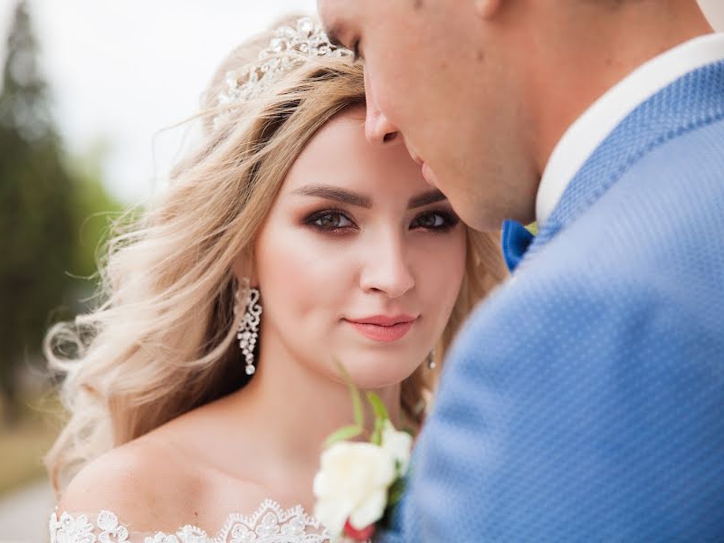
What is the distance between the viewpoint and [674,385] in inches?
44.1

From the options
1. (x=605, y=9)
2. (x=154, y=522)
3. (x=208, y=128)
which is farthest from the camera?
(x=208, y=128)

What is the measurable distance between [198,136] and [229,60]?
278 millimetres

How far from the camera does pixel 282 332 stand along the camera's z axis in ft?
8.39

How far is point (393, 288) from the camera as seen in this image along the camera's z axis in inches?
90.5

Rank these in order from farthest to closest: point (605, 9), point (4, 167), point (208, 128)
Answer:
point (4, 167) → point (208, 128) → point (605, 9)

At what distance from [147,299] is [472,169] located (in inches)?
64.8

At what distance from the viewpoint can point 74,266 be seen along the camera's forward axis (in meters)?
11.2

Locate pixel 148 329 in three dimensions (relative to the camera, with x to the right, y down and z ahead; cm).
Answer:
(-71, 19, 283)

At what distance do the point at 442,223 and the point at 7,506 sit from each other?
32.0 ft

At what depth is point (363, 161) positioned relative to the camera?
95.1 inches

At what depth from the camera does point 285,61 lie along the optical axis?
8.86 ft

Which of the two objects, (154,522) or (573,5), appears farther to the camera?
(154,522)

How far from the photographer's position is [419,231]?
250 cm

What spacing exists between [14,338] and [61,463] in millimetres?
8009

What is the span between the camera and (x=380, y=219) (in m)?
2.40

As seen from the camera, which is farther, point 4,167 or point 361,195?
point 4,167

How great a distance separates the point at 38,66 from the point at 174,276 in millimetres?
9164

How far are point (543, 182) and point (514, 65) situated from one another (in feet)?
0.66

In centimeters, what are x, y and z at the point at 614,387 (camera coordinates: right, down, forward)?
(33, 15, 113)

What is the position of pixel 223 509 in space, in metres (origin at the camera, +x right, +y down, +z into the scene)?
(-0.40, 0.69, 2.47)

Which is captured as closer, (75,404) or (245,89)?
(245,89)

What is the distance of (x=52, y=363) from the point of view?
3.28m
